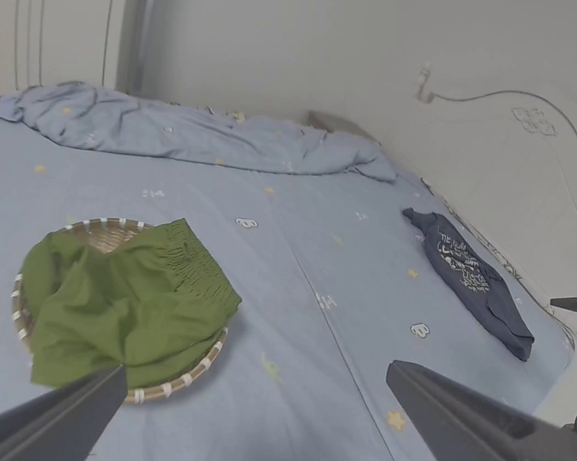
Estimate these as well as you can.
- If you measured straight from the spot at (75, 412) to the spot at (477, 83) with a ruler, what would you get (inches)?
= 65
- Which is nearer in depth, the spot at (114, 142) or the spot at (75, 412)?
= spot at (75, 412)
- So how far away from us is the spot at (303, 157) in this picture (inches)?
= 40
